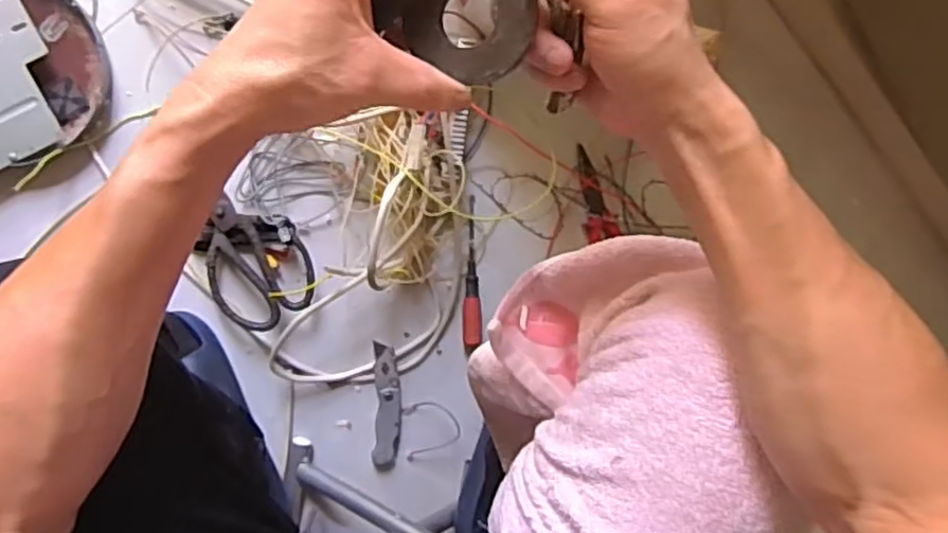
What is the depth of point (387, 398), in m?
0.86
